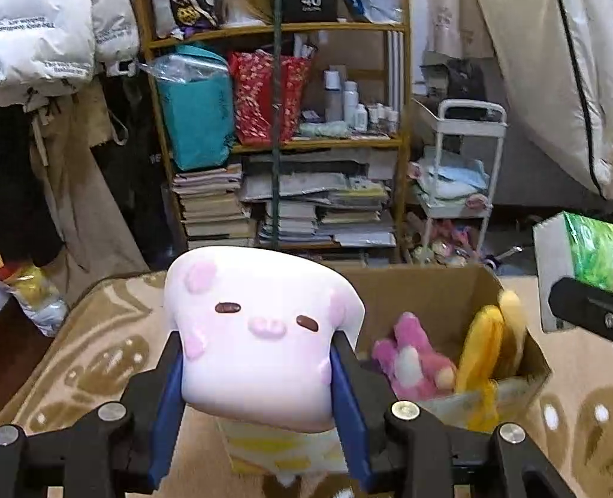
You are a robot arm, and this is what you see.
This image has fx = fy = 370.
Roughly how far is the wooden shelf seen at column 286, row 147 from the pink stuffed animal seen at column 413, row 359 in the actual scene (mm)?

around 779 millimetres

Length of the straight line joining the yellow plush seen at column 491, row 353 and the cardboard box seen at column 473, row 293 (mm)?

around 126 millimetres

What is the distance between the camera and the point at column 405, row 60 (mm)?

around 847 millimetres

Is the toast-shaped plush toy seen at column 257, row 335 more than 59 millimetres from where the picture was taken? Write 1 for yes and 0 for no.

1

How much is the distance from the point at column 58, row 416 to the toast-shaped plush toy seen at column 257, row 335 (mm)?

around 357 millimetres

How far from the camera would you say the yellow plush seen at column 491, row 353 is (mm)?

around 236 millimetres

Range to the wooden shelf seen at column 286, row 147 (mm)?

around 981 millimetres

